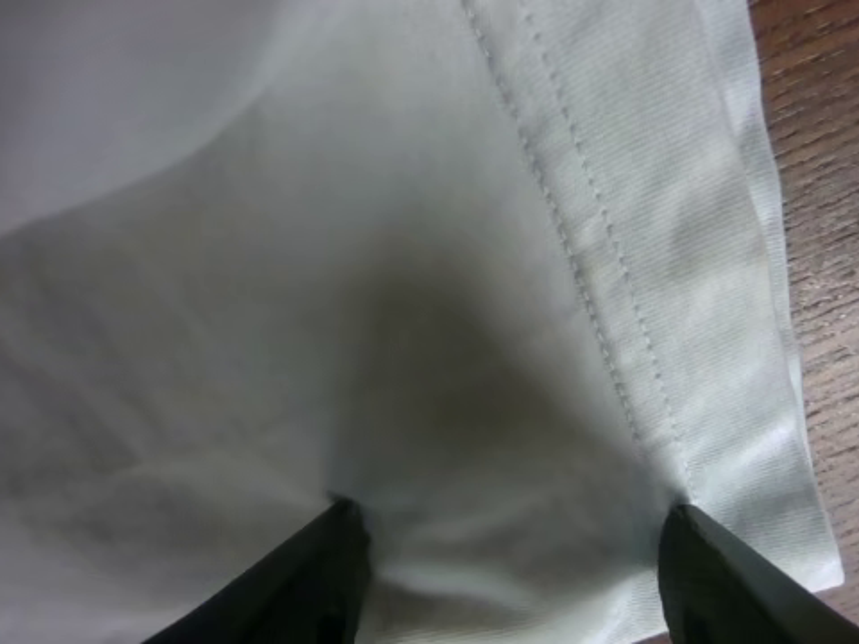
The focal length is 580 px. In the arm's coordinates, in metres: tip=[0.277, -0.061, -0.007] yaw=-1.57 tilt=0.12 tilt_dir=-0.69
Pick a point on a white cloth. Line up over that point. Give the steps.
White cloth: pixel (364, 238)
Where the gripper would land: (510, 530)
Offset right in the image: about -0.020 m
Offset up in the image: about 0.048 m
Image right, in the arm's axes = (cos(yaw), sin(yaw)) = (cos(-1.57), sin(-1.57)) = (0.001, -1.000)
Image up, in the arm's axes = (-sin(yaw), cos(yaw)) = (1.000, 0.001)
Move = offset right * image right + offset up * image up = -0.020 * (0.001, -1.000) + 0.048 * (1.000, 0.001) = (0.048, 0.020) m
Goal = tip + move = (0.277, -0.061) + (0.048, 0.020) = (0.325, -0.041) m
Distance to move = sqrt(0.048^2 + 0.020^2) = 0.052 m
Already lined up (within 0.02 m)? 0.052 >= 0.02, so no
